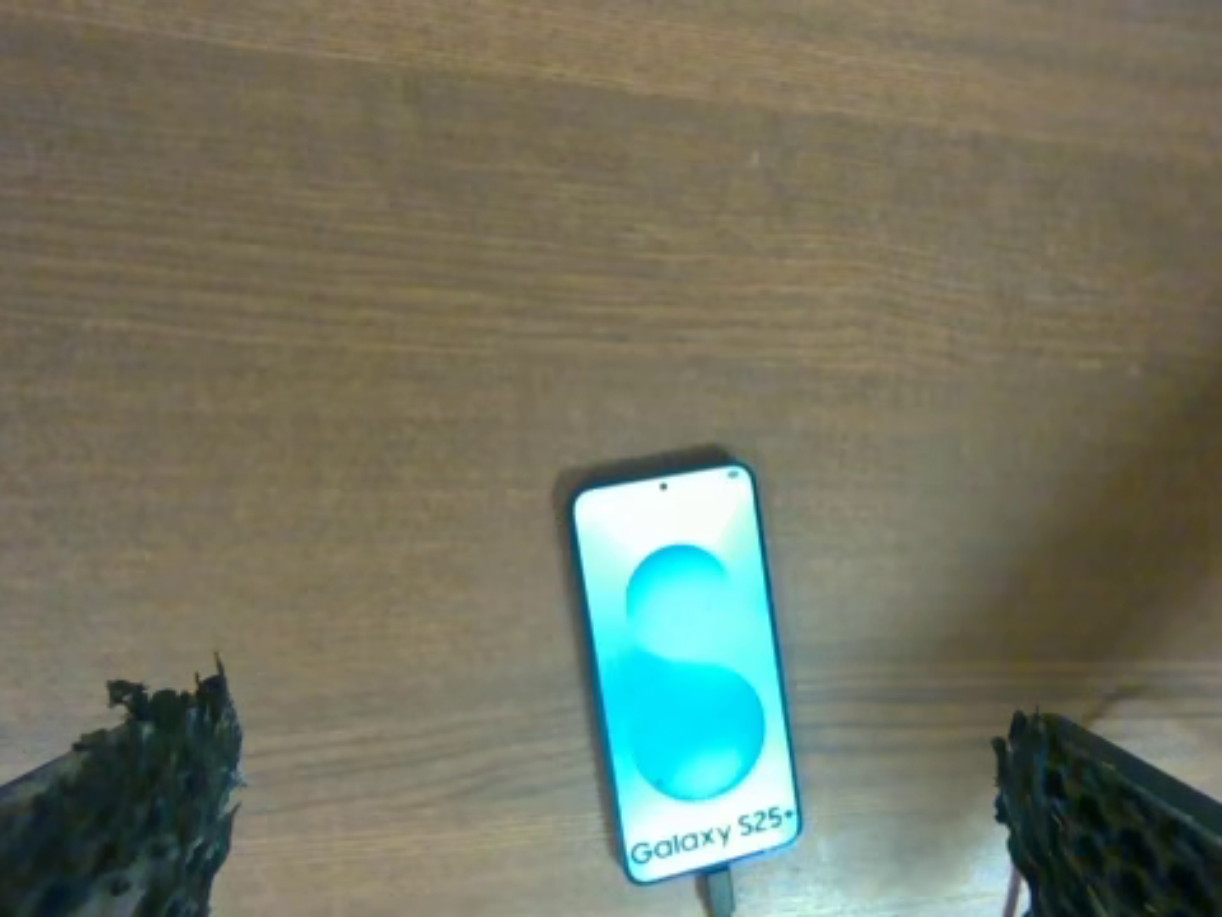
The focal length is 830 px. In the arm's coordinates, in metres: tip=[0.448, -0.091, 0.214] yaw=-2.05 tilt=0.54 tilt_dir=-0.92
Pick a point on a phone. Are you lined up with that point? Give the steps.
Phone: at (665, 531)
Going straight down, the gripper lands at: (486, 563)
Error right in the picture ≈ 0.067 m
Error up in the picture ≈ 0.012 m
Picture right, in the arm's axes = (cos(yaw), sin(yaw)) = (cos(-2.05), sin(-2.05)) = (-0.461, -0.887)
Picture up, in the arm's axes = (-sin(yaw), cos(yaw)) = (0.887, -0.461)
Move = error right × picture right + error up × picture up = 0.067 × (-0.461, -0.887) + 0.012 × (0.887, -0.461) = (-0.020, -0.065) m
New position = tip + move = (0.448, -0.091) + (-0.020, -0.065) = (0.428, -0.156) m
Length of the move = √((-0.020)² + (-0.065)²) = 0.068 m
Lined up (within 0.02 m)? 0.068 ≥ 0.02, so no
